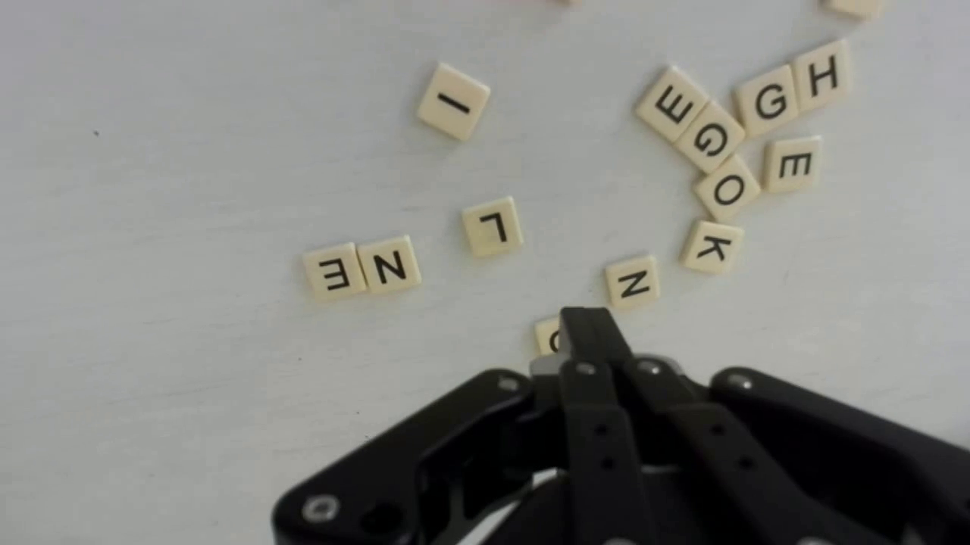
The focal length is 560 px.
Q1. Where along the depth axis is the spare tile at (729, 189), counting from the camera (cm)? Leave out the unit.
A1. 20.0

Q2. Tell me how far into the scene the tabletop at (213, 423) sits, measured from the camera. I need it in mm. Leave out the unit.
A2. 220

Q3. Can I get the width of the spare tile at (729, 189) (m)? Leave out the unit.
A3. 0.020

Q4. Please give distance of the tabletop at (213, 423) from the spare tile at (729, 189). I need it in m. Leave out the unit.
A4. 0.216

